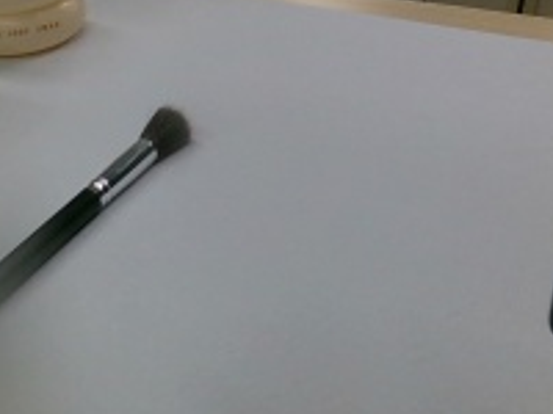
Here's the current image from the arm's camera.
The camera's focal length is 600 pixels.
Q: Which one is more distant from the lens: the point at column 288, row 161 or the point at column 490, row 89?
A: The point at column 490, row 89 sits farther back.
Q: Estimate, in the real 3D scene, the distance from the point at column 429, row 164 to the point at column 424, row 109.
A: Approximately 56 millimeters.
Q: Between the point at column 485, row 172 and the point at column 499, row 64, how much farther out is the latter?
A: It's 94 millimeters deeper.
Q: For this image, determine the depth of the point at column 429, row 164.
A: It's 304 millimeters away.
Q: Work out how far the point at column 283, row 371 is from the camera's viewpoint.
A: It's about 206 millimeters away.
